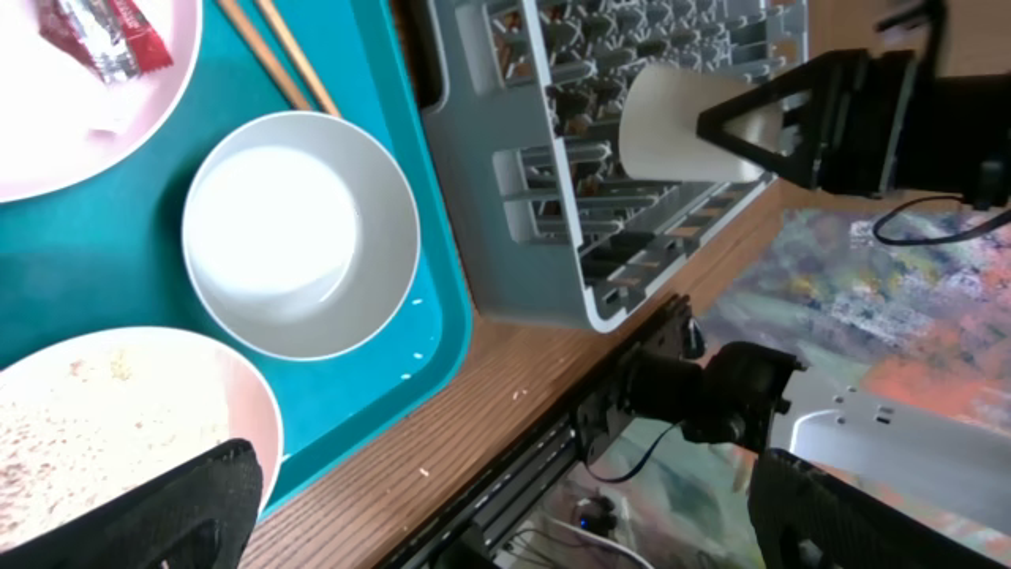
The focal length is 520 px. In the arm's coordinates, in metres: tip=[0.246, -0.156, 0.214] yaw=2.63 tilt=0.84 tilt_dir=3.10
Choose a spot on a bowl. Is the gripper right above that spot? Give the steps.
Bowl: at (300, 237)
Where the gripper would land: (185, 315)
Gap right in the image ~ 0.058 m
Gap up in the image ~ 0.037 m
Image right, in the arm's axes = (cos(yaw), sin(yaw)) = (cos(2.63), sin(2.63)) = (-0.872, 0.490)
Image up, in the arm's axes = (-sin(yaw), cos(yaw)) = (-0.490, -0.872)
Move = gap right * image right + gap up * image up = 0.058 * (-0.872, 0.490) + 0.037 * (-0.490, -0.872) = (-0.069, -0.004) m
Target = tip + move = (0.246, -0.156) + (-0.069, -0.004) = (0.177, -0.160) m
Length of the move = sqrt((-0.069)**2 + (-0.004)**2) = 0.069 m
Lined up (within 0.02 m)? 0.069 >= 0.02, so no
